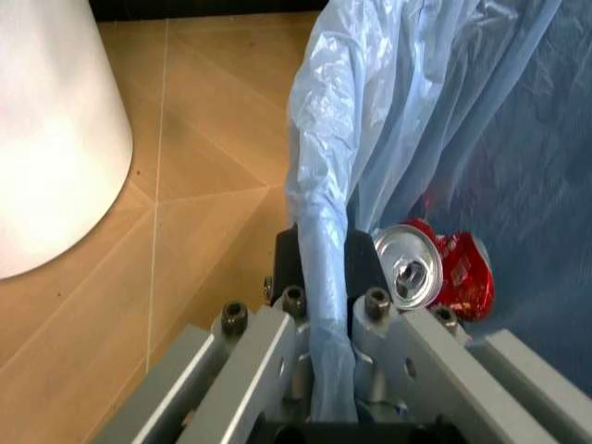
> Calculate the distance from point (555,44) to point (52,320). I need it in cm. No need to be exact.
57 cm
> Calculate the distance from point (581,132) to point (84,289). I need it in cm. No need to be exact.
56 cm
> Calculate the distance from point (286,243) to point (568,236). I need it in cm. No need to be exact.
19 cm
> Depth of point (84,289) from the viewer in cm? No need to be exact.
44 cm
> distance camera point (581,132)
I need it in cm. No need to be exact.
17 cm
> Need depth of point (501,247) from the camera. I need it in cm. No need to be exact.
22 cm
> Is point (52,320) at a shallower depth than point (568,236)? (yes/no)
no
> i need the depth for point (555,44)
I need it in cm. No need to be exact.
16 cm
